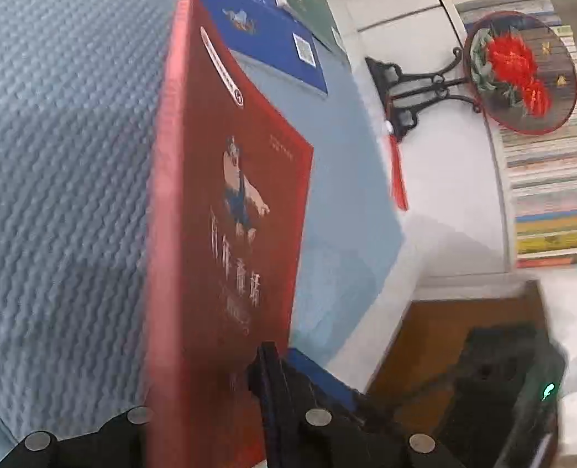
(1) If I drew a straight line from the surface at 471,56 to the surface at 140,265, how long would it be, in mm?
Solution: 571mm
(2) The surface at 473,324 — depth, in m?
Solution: 0.507m
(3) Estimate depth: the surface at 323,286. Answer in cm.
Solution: 25.6cm
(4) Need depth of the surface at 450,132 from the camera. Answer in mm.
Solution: 523mm
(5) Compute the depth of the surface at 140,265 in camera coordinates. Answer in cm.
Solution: 13.2cm
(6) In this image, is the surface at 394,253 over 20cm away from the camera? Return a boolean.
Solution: true
